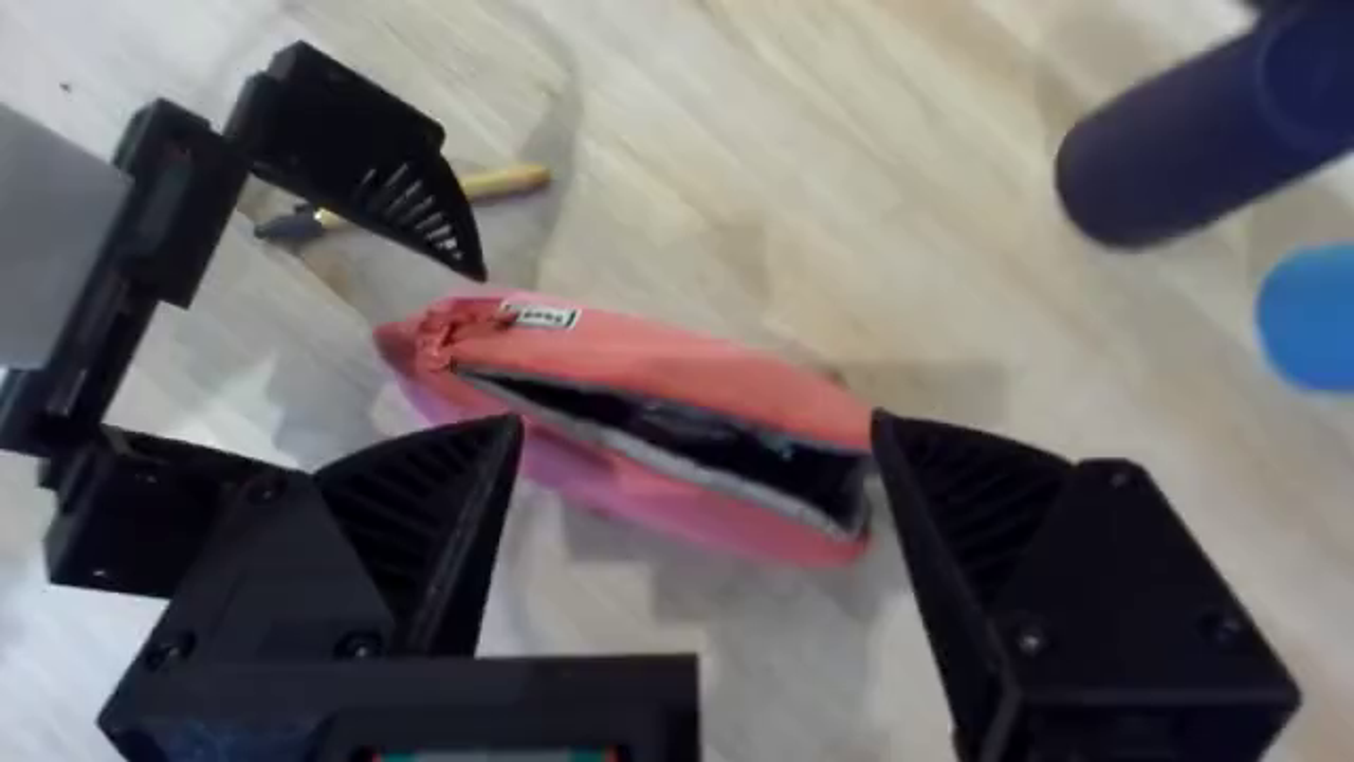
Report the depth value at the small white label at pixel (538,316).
32.3 centimeters

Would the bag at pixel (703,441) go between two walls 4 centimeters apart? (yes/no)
no

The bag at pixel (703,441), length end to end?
21.2 centimeters

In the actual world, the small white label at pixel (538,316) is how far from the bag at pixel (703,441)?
8.6 centimeters

